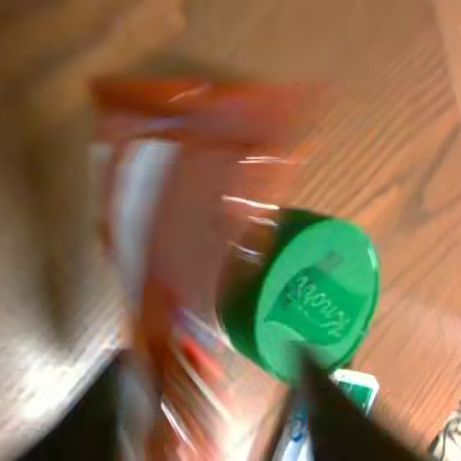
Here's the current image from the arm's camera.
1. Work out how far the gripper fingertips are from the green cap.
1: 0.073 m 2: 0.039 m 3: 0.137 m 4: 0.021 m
1: 0.073 m
